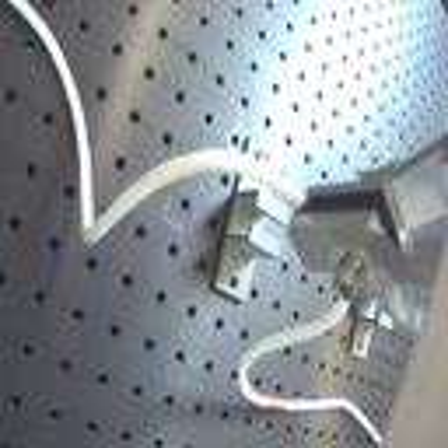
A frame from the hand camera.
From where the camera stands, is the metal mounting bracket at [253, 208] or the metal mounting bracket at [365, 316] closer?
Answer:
The metal mounting bracket at [253, 208]
